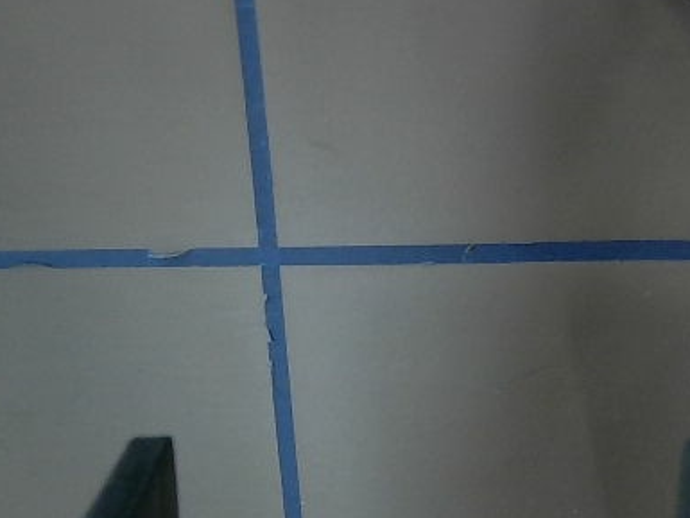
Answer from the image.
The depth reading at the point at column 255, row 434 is 438 millimetres.
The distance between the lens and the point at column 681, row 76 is 359 millimetres.
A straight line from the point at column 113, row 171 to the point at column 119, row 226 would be 29 millimetres long.
